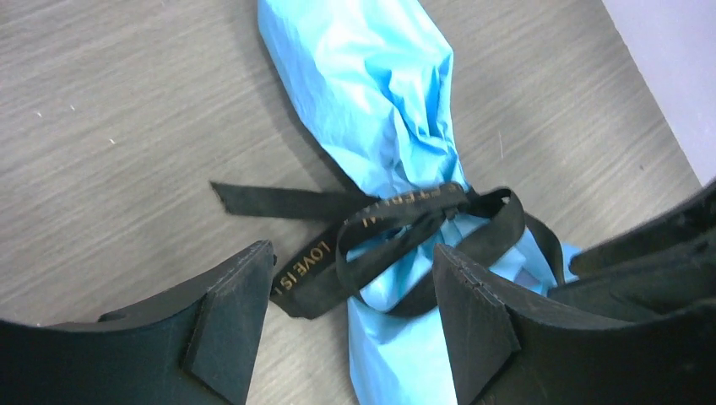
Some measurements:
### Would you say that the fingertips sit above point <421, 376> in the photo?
Yes

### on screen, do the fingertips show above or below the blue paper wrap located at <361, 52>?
Below

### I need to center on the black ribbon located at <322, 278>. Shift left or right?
Left

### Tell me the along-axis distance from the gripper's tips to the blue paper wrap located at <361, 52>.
About 6.5 inches

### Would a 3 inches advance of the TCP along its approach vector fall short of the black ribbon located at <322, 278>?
No

